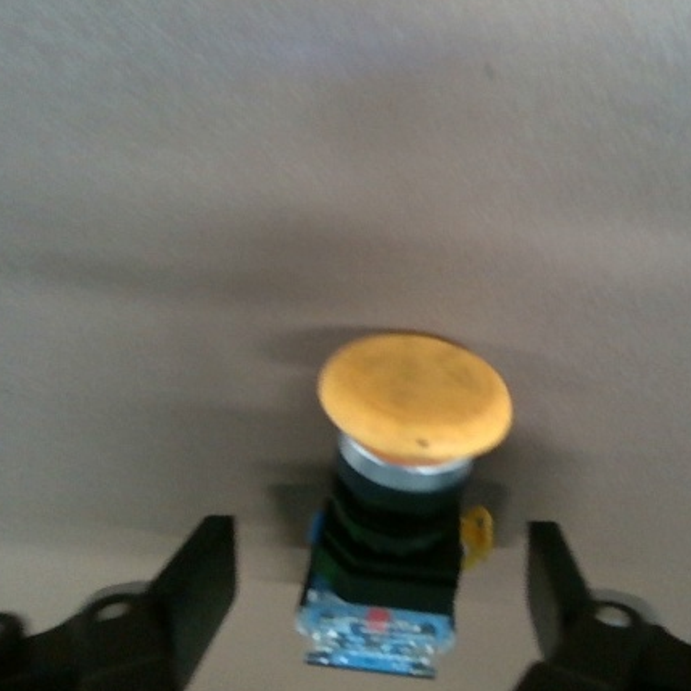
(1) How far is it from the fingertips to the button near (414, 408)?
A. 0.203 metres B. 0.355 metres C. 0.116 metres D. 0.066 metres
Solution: D
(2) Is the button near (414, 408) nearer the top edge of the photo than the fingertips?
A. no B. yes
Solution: B
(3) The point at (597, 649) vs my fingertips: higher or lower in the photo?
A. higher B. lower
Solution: B
